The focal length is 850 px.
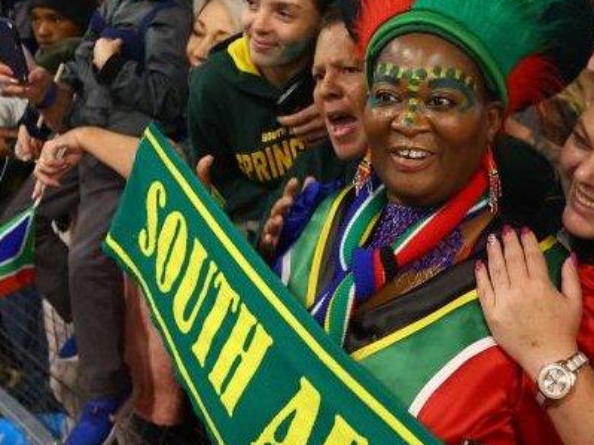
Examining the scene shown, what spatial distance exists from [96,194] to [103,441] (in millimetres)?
655

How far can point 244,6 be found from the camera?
94.9 inches

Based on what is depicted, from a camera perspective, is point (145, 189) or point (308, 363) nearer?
point (308, 363)

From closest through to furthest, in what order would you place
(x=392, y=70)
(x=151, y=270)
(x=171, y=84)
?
(x=392, y=70), (x=151, y=270), (x=171, y=84)

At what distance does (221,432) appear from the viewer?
4.33 feet

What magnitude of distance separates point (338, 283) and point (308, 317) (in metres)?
0.07

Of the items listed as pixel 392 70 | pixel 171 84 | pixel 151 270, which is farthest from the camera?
pixel 171 84

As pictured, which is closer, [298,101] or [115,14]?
[298,101]

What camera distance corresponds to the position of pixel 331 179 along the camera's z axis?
1645mm

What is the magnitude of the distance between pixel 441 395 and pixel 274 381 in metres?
0.27

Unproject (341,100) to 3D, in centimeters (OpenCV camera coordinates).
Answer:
(9, -23, 164)

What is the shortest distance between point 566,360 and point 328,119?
832mm

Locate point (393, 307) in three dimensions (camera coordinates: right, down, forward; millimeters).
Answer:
(132, 116, 1149)

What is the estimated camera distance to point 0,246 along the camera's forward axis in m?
2.43

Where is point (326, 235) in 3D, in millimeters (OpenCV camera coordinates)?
(48, 21, 1341)

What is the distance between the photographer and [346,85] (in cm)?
163

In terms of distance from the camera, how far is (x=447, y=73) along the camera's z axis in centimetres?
109

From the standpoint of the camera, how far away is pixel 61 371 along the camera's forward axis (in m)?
2.89

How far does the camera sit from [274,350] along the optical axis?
1.24 metres

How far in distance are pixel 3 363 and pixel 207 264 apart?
238 cm

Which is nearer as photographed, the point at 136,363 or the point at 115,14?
the point at 136,363

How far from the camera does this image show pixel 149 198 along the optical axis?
1.59 metres

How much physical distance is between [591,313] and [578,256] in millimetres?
270
